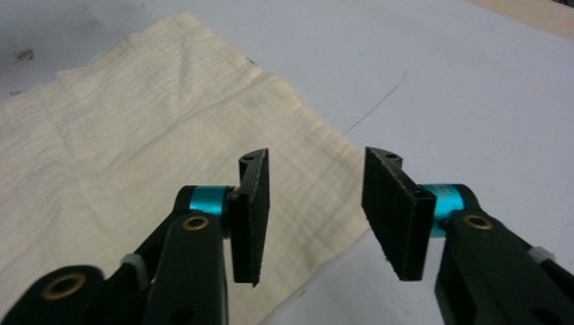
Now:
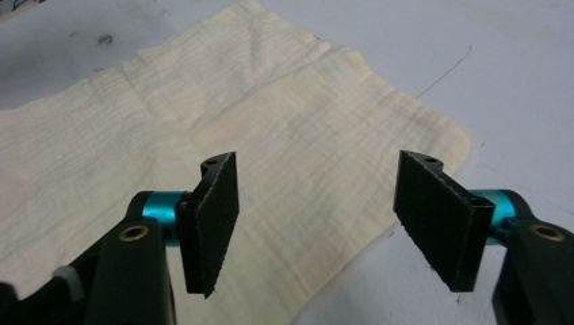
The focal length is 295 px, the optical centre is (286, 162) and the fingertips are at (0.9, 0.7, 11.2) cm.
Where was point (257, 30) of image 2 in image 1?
[189, 50]
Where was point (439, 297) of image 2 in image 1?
out of view
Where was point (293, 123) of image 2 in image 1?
[213, 164]
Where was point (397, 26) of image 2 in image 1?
[333, 48]
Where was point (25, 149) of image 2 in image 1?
out of view
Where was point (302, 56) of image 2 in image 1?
[232, 82]
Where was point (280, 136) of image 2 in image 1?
[200, 178]
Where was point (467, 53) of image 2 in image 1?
[402, 80]
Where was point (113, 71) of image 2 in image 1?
[29, 95]
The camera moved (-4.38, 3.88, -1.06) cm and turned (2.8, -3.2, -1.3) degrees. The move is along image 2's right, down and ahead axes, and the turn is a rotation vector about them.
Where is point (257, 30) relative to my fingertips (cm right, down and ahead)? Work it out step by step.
In image 1: (189, 50)
Lens distortion: small
Corrected for the turn = (189, 50) rotated by (-2.8, 3.2, 1.3) degrees = (211, 66)
Shift in x = 211 - 257 = -46 px
Pixels from centre = 211 - 286 = -75 px
Depth = (focal length * move right - pixels from centre * move ahead) / shift = (295 * (-4.38) - (-75) * (-1.06)) / (-46) = (-1292.1 - 79.5) / (-46) = -1371.6 / (-46) = 29.8 cm
Right of the camera = (x - centre x) * depth / focal length = (257 - 286) * 29.8 / 295 = -2.9 cm
Down from the camera = (y - centre y) * depth / focal length = (30 - 162) * 29.8 / 295 = -13.3 cm
From the fingertips = (right, down, depth) - fingertips = (-2.9, -13.3, 29.8) - (0.9, 0.7, 11.2) = (-3.8, -14.0, 18.6) cm
Would closing now pinch that exact spot? no
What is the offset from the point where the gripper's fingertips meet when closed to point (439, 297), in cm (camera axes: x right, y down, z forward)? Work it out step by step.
In image 1: out of view, so can't triangulate
Estimated depth: about 14.1 cm
Right of the camera = (x - centre x) * depth / focal length = (439 - 286) * 14.1 / 295 = 7.3 cm
Down from the camera = (y - centre y) * depth / focal length = (297 - 162) * 14.1 / 295 = 6.5 cm
From the fingertips = (right, down, depth) - fingertips = (7.3, 6.5, 14.1) - (0.9, 0.7, 11.2) = (6.4, 5.8, 2.9) cm
Would closing now pinch that exact spot? no
